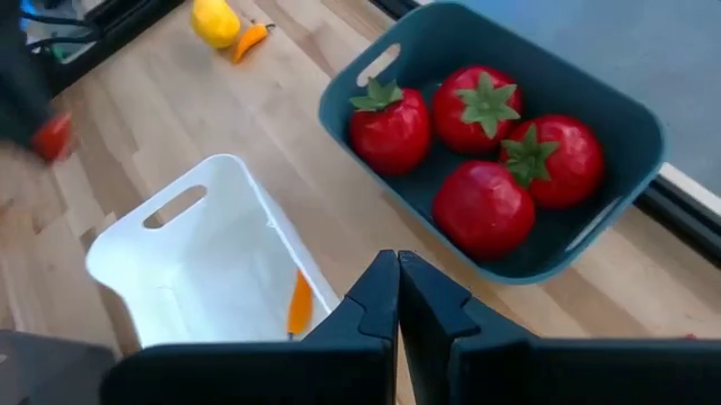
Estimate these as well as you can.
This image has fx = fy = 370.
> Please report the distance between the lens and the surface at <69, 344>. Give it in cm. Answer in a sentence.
In camera coordinates, the surface at <69, 344> has a depth of 28.9 centimeters.
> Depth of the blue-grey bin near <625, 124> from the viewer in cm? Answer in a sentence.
The distance between the lens and the blue-grey bin near <625, 124> is 23.1 centimeters.
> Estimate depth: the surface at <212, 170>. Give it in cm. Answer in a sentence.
From the viewpoint of this photo, the surface at <212, 170> is 28.2 centimeters away.
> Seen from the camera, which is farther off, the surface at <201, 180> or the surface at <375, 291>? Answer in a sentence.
In this photo, of the surface at <201, 180> and the surface at <375, 291>, the more distant one is the surface at <201, 180>.
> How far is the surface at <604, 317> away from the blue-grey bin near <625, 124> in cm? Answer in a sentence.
distance from the surface at <604, 317> to the blue-grey bin near <625, 124> is roughly 13.3 centimeters
